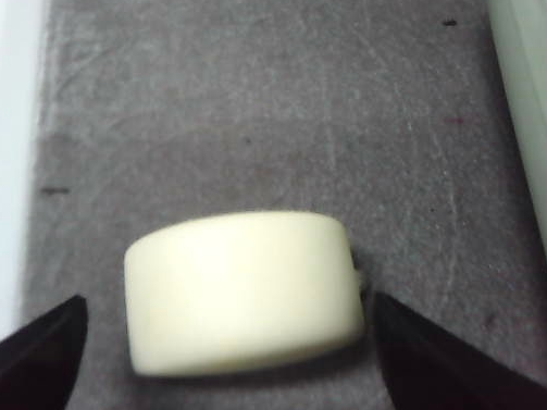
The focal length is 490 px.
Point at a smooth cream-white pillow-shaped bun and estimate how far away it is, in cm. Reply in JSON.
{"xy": [239, 292], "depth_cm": 10.7}
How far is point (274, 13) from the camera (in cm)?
17.9
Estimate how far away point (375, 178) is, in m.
0.16
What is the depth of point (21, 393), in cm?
9.1
